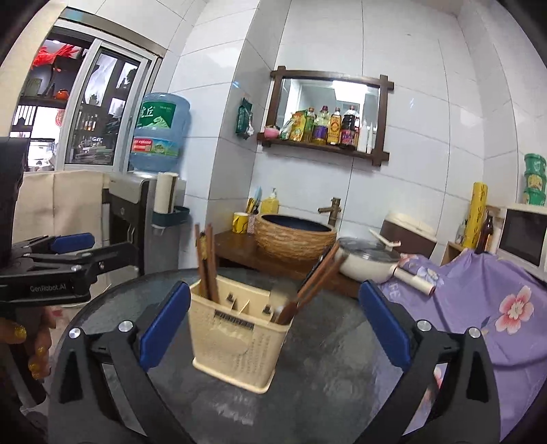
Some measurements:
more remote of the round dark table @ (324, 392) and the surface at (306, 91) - the surface at (306, 91)
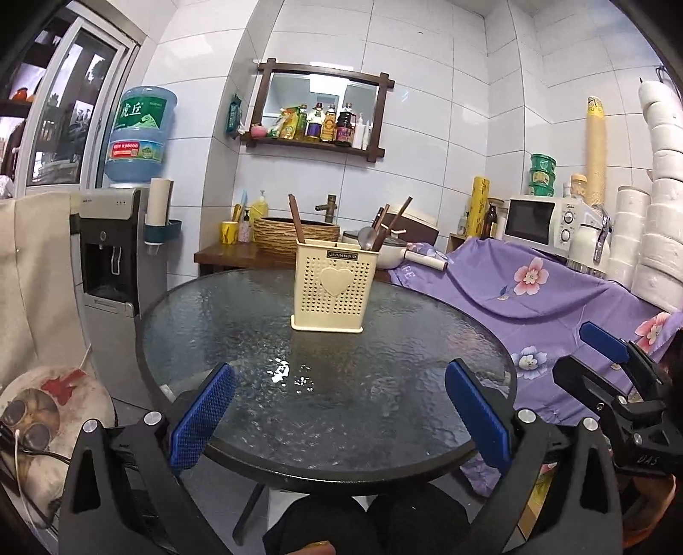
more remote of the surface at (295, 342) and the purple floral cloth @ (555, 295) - the purple floral cloth @ (555, 295)
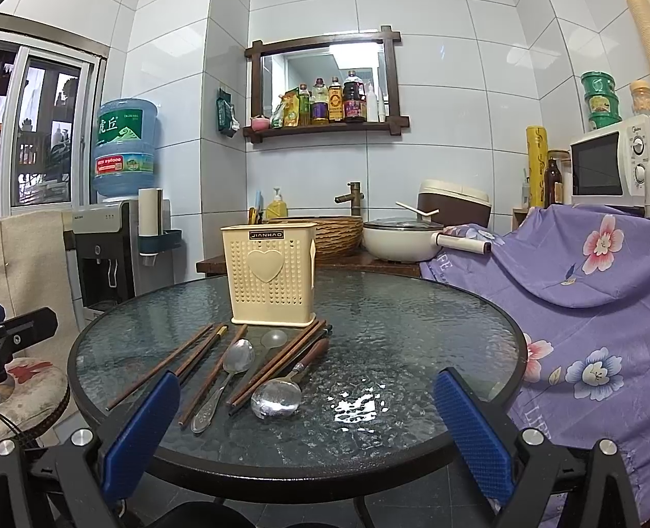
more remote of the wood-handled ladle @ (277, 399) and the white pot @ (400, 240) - the white pot
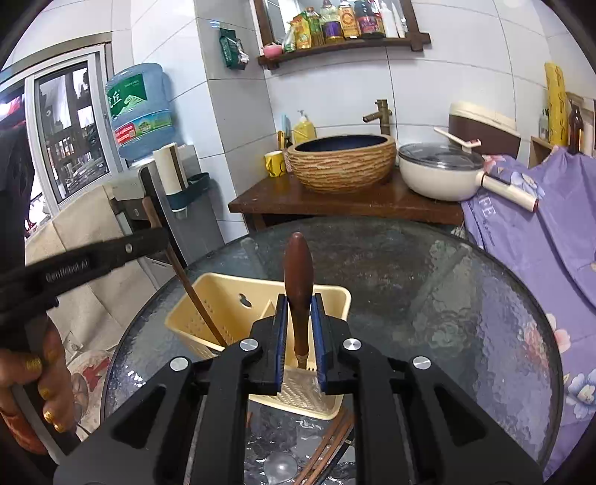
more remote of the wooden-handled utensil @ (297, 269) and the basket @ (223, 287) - the basket
